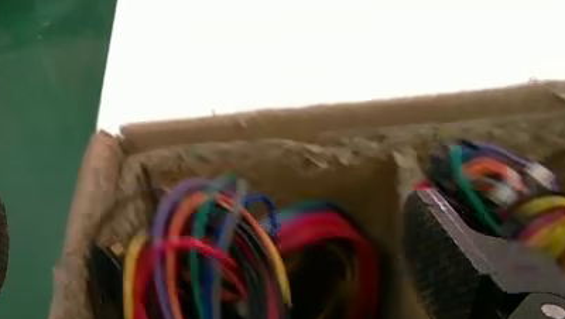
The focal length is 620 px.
Of the point at (x=71, y=133) and the point at (x=122, y=153), the one with the larger depth is the point at (x=71, y=133).
The point at (x=28, y=57) lies at roughly one hundred ninety-nine centimetres from the camera.
The distance of the point at (x=31, y=85) from the point at (x=348, y=218) is about one hundred eighty-eight centimetres.
Of the point at (x=31, y=85) and the point at (x=98, y=201), the one farther from the camera is the point at (x=31, y=85).
